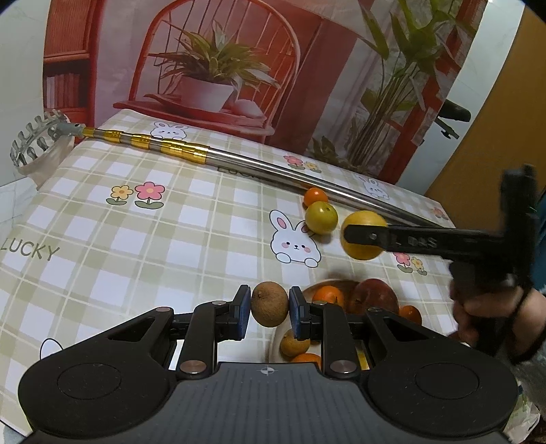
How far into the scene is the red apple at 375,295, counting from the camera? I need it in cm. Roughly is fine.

23 cm

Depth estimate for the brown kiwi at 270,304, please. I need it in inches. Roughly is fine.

5 in

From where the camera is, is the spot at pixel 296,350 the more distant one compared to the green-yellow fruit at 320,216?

no

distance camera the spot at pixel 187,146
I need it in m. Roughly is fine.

0.38 m

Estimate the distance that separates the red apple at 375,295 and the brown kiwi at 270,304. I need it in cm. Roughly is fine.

15 cm

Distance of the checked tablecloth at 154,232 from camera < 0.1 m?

no

